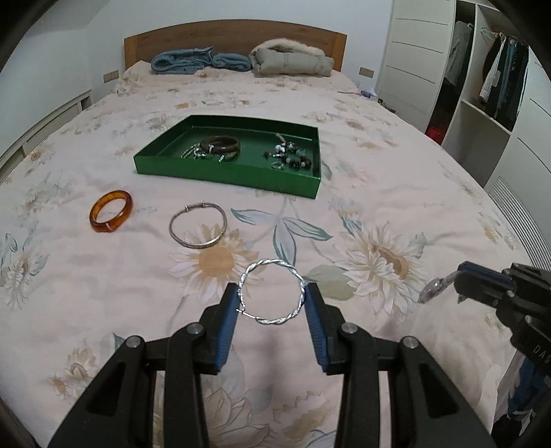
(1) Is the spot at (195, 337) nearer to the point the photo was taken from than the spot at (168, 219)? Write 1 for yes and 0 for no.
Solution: 1
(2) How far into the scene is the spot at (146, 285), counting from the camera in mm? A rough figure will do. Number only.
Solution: 182
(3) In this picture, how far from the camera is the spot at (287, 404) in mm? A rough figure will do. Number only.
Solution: 126
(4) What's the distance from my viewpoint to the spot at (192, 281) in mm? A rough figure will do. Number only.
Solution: 191
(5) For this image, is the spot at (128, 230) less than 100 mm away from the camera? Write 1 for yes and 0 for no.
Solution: 0
